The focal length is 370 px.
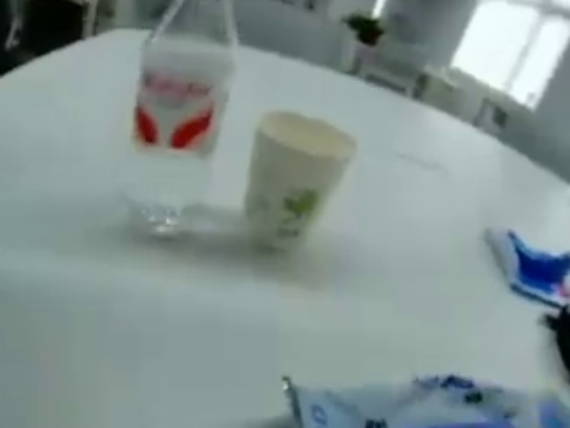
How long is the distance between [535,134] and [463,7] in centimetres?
226.4

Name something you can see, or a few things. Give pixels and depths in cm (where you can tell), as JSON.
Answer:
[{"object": "paper cup", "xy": [295, 179], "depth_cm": 22.6}, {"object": "blue packet", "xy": [532, 267], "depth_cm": 35.5}, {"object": "white table", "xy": [6, 346], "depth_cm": 14.0}, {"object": "clear water bottle", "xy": [181, 100]}]

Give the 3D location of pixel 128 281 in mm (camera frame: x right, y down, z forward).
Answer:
(-91, 37, 201)

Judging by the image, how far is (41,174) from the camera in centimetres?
26.2

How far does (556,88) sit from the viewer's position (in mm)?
2412

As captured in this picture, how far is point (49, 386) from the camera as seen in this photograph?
133 mm

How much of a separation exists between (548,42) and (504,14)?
83.9 centimetres

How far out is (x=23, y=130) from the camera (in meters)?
0.318

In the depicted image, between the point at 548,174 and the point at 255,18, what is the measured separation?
121.2 centimetres

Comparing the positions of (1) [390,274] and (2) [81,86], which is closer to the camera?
(1) [390,274]

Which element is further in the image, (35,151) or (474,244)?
(474,244)

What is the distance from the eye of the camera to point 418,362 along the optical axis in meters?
0.213

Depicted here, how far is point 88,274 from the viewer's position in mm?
196

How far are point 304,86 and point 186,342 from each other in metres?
0.647

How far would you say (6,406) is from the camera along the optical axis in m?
0.116

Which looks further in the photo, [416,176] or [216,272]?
[416,176]

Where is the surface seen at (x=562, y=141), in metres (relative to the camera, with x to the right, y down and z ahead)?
(2.148, -0.693, 2.317)

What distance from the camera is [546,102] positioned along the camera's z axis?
2.524 m
